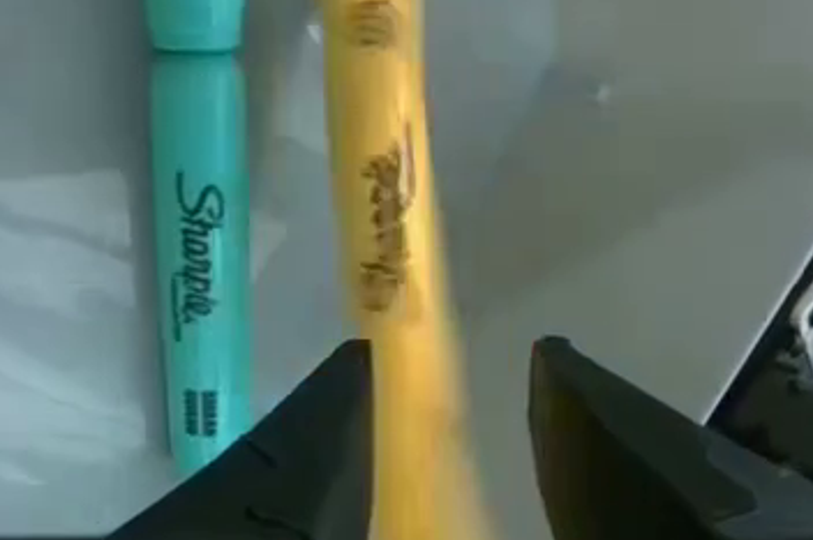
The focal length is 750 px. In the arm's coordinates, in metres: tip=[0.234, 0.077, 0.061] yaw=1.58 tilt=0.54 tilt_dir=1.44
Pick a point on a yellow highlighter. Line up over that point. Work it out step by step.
Yellow highlighter: at (386, 220)
Spot straight below the gripper: (377, 300)
Offset right in the image: about 0.005 m
Offset up in the image: about 0.012 m
Image right, in the arm's axes = (cos(yaw), sin(yaw)) = (cos(1.58), sin(1.58)) = (-0.009, 1.000)
Image up, in the arm's axes = (-sin(yaw), cos(yaw)) = (-1.000, -0.009)
Move = offset right * image right + offset up * image up = 0.005 * (-0.009, 1.000) + 0.012 * (-1.000, -0.009) = (-0.012, 0.005) m
Target = tip + move = (0.234, 0.077) + (-0.012, 0.005) = (0.222, 0.082) m
Length of the move = sqrt((-0.012)^2 + 0.005^2) = 0.013 m
Lined up before the move (within 0.02 m)? 0.013 < 0.02, so yes
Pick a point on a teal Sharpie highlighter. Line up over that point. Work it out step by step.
Teal Sharpie highlighter: at (190, 165)
Spot straight below the gripper: (377, 300)
Offset right in the image: about -0.021 m
Offset up in the image: about 0.019 m
Image right, in the arm's axes = (cos(yaw), sin(yaw)) = (cos(1.58), sin(1.58)) = (-0.009, 1.000)
Image up, in the arm's axes = (-sin(yaw), cos(yaw)) = (-1.000, -0.009)
Move = offset right * image right + offset up * image up = -0.021 * (-0.009, 1.000) + 0.019 * (-1.000, -0.009) = (-0.019, -0.021) m
Target = tip + move = (0.234, 0.077) + (-0.019, -0.021) = (0.215, 0.056) m
Length of the move = sqrt((-0.019)^2 + (-0.021)^2) = 0.028 m
Lined up before the move (within 0.02 m)? 0.028 >= 0.02, so no
